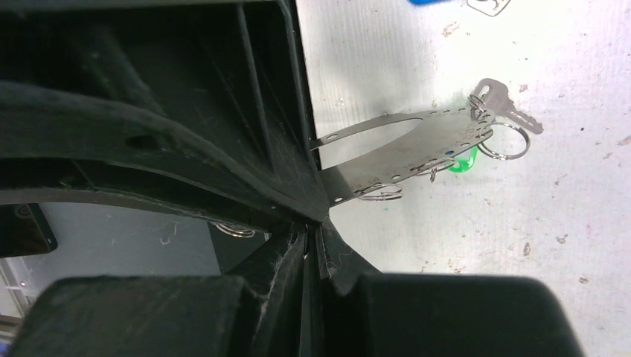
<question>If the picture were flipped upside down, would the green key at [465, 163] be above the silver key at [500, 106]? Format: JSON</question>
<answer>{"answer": "yes"}</answer>
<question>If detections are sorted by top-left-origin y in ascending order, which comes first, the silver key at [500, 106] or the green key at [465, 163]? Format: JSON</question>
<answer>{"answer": "the silver key"}</answer>
